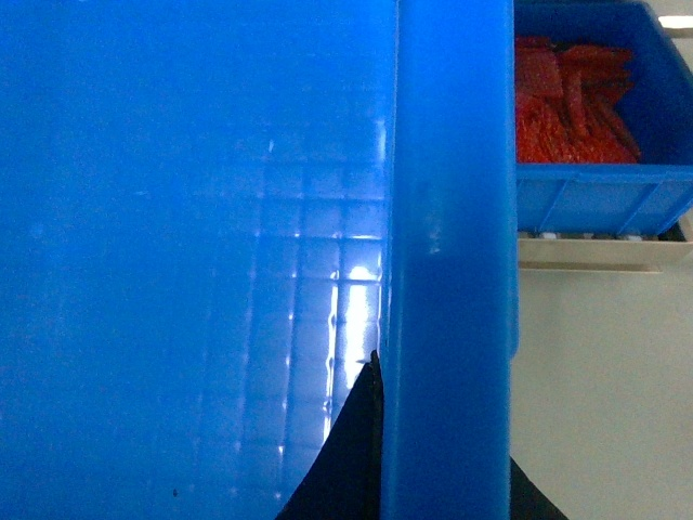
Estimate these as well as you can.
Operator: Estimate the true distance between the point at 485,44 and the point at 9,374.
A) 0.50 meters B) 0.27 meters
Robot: B
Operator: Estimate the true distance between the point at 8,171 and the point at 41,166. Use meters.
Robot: 0.02 meters
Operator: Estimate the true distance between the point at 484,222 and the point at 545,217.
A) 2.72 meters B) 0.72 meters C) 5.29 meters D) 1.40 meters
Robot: B
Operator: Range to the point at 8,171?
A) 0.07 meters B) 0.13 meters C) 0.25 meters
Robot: C
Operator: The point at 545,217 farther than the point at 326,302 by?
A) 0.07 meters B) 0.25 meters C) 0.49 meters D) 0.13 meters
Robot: C
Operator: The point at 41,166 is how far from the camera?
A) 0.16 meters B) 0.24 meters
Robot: B
